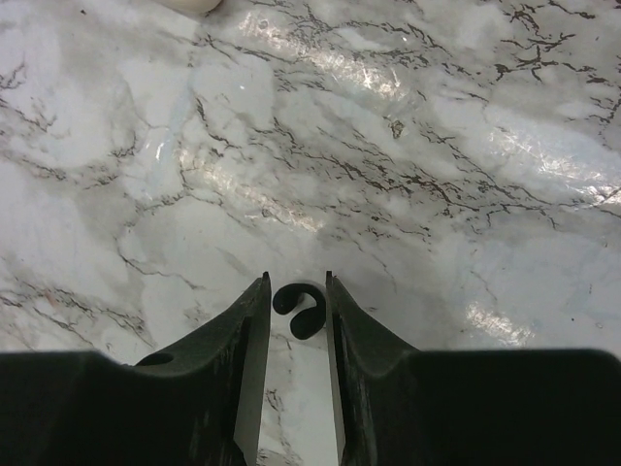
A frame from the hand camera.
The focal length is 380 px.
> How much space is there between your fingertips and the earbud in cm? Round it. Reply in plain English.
4 centimeters in a straight line.
